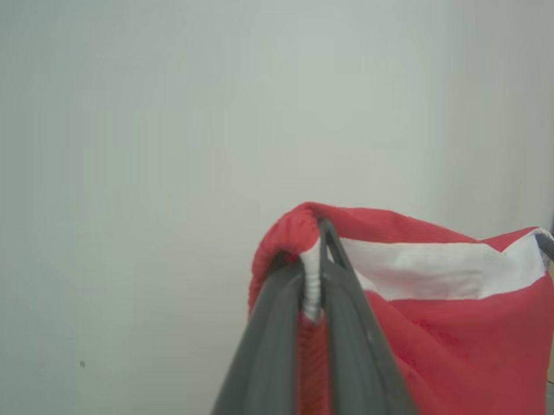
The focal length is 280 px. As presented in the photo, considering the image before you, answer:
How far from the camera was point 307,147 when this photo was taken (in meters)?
0.396

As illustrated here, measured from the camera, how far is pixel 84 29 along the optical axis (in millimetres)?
238

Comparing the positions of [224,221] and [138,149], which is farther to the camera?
[224,221]

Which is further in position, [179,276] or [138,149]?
[179,276]

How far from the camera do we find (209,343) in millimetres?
341

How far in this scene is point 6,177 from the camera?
0.233 m

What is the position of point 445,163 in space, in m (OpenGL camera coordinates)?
(0.355, 0.093, -0.565)

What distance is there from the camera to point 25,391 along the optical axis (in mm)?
260

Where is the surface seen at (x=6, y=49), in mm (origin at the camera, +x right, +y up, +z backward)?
(-212, 123, -217)

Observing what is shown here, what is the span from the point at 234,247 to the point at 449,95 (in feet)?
1.696

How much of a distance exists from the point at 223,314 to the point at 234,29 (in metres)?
0.327

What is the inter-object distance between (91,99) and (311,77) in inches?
10.38

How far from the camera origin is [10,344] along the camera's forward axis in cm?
25.1

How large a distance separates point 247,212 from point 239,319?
0.443ft

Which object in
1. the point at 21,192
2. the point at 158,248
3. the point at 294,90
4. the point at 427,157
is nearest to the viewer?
the point at 21,192

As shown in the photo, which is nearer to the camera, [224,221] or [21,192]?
[21,192]

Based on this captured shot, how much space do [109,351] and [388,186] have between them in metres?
0.463

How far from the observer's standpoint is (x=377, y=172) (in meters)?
0.483

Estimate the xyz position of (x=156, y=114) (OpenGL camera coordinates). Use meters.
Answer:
(-0.116, 0.090, -0.276)

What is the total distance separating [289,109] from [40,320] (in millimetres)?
347

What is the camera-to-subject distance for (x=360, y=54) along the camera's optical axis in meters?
0.418

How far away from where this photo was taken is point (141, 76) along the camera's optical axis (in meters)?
0.264

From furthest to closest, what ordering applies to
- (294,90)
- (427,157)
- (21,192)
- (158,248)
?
1. (427,157)
2. (294,90)
3. (158,248)
4. (21,192)
